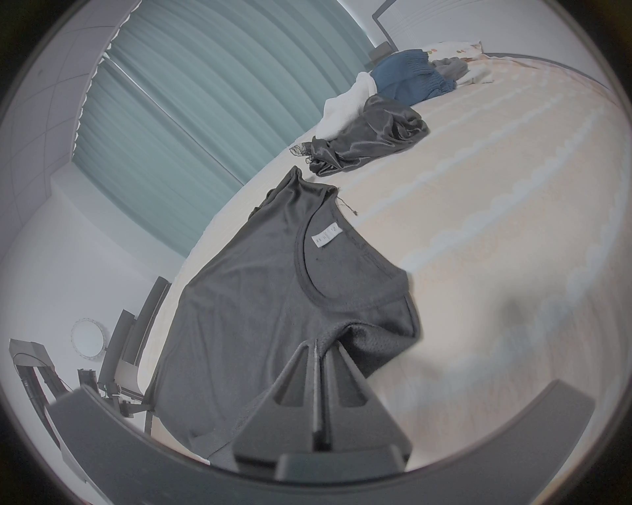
Looking through the camera, point [297, 285] is about 172 mm away.
Comparing point [388, 318] with point [230, 103], the object at greater depth is point [230, 103].
The distance separating point [230, 103] and point [265, 271] is roughly 1643 mm.
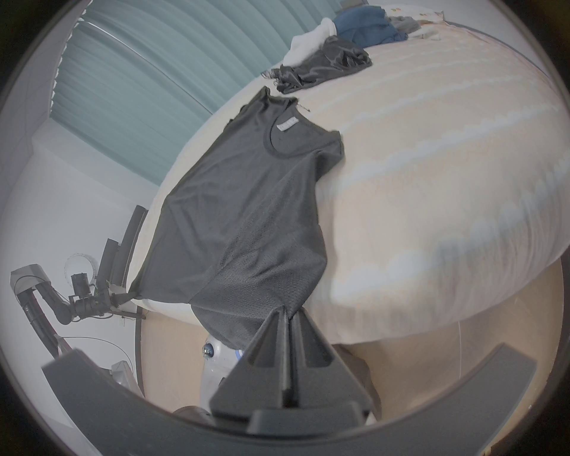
Looking through the camera, point [351, 283] is about 93 mm away.
Comparing point [358, 128] with point [415, 268], the object at greater depth is point [358, 128].
The distance separating point [358, 128] and point [334, 256] is roughly 137 mm.
